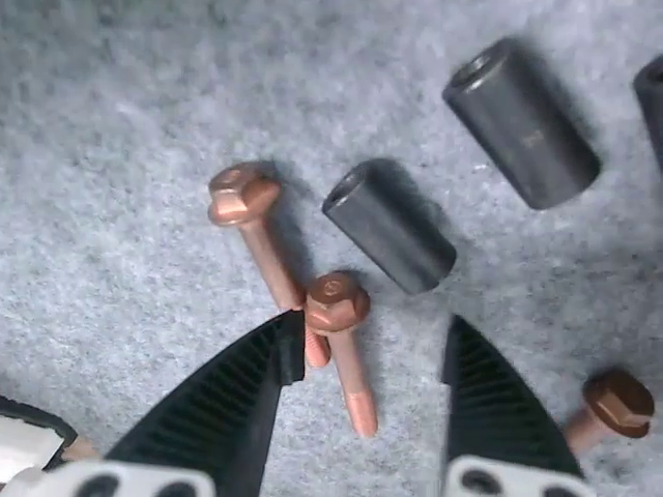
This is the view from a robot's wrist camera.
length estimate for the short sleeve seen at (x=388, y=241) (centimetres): 4
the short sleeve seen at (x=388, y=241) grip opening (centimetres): 2
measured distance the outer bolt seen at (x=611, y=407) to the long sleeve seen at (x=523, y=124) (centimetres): 10
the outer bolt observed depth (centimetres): 14
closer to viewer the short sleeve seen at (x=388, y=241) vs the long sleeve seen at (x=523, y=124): long sleeve
